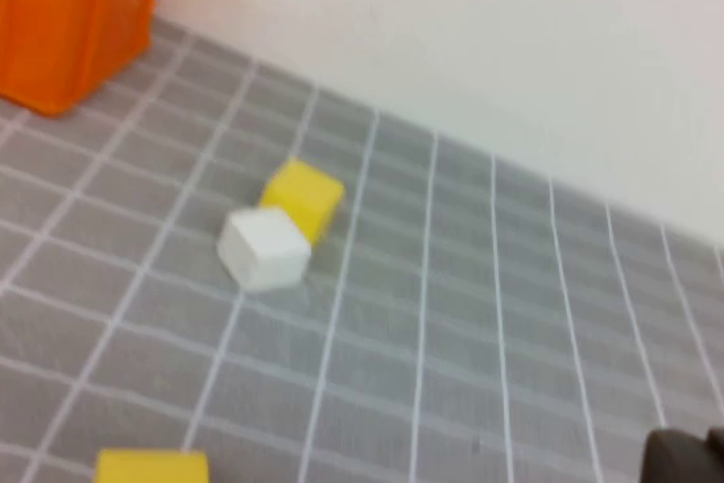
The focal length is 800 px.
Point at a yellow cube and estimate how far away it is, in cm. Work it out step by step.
Position in the image: (307, 193)
Edges: (275, 176), (331, 217)
Span in the image = sqrt((331 - 275)**2 + (217 - 176)**2) = 69 px
Actual span ~ 3.8 cm
Distance from the camera = focal length * actual span / span in the image = 800 * 3.8 / 69 = 44.1 cm
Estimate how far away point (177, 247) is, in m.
0.42
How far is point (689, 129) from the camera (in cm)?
61.0
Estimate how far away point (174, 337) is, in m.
0.37
